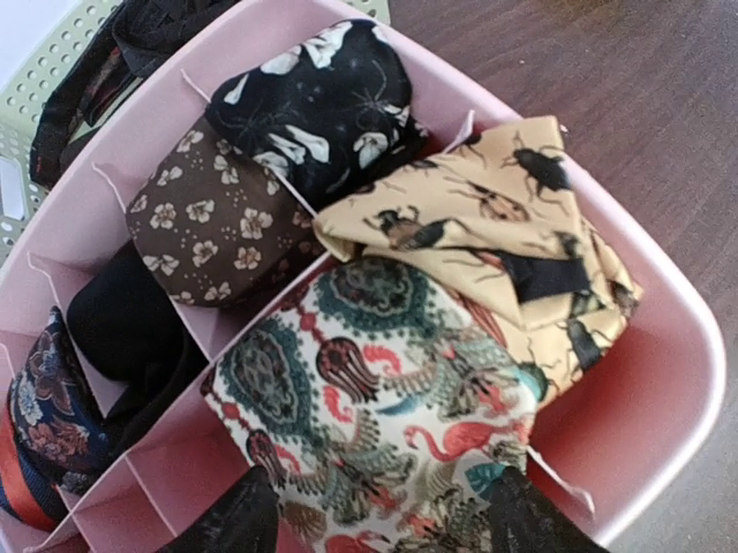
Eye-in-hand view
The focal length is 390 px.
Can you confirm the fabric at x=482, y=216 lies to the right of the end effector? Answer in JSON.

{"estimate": true}

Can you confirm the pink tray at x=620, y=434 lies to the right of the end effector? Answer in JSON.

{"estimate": true}

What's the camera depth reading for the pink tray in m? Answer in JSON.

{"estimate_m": 0.100}

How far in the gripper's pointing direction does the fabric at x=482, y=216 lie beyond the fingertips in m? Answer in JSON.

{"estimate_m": 0.018}

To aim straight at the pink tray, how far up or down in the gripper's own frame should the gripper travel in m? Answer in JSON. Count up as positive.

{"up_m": 0.004}

